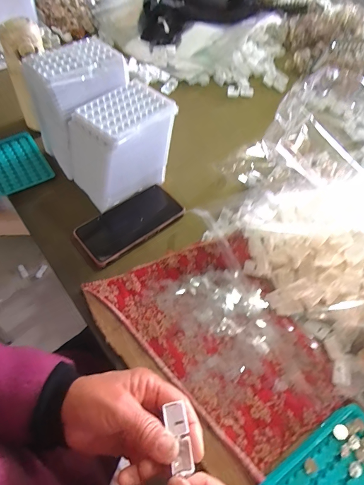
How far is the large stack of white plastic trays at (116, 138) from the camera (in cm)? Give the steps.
Edge pixels: (122, 86), (122, 201)
True size: about 17.9 cm
Size in the image = 201 - 86 = 115 px
Focal length: about 310 px
Distance from the camera = focal length * true size / size in the image = 310 * 17.9 / 115 = 48.3 cm
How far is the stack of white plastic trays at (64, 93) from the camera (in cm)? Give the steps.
Edge pixels: (36, 54), (72, 180)
True size: about 20.9 cm
Size in the image = sqrt((72 - 36)^2 + (180 - 54)^2) = 131 px
Distance from the camera = focal length * true size / size in the image = 310 * 20.9 / 131 = 49.5 cm
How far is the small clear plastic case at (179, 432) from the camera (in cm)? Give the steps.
Edge pixels: (172, 402), (184, 477)
True size: about 6.5 cm
Size in the image = sqrt((184 - 172)^2 + (477 - 402)^2) = 76 px
Distance from the camera = focal length * true size / size in the image = 310 * 6.5 / 76 = 26.5 cm
